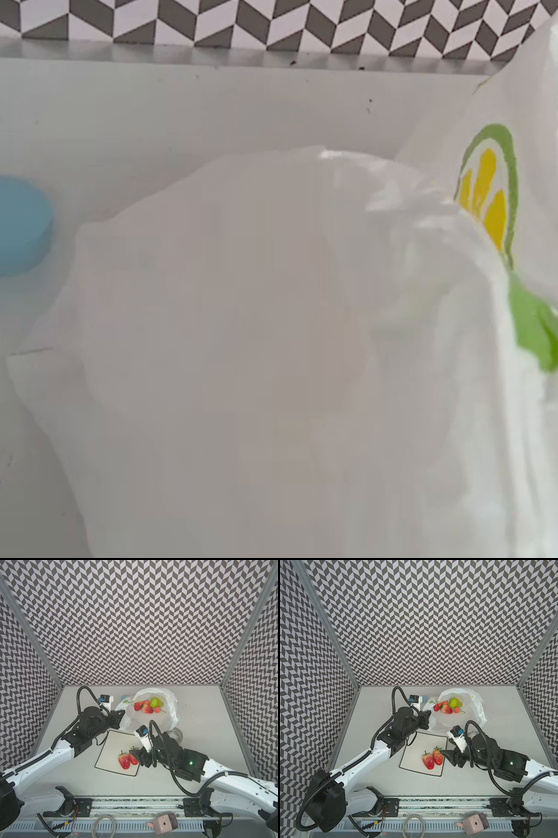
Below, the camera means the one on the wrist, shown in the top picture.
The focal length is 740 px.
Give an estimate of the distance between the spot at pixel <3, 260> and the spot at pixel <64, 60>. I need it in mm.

152 mm

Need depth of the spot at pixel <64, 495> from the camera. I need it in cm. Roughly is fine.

33 cm

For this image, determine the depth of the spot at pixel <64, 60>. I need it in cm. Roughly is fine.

48 cm

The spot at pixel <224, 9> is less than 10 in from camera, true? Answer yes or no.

no

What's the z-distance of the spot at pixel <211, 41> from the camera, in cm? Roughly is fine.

53 cm

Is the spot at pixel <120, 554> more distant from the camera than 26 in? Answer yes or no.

no

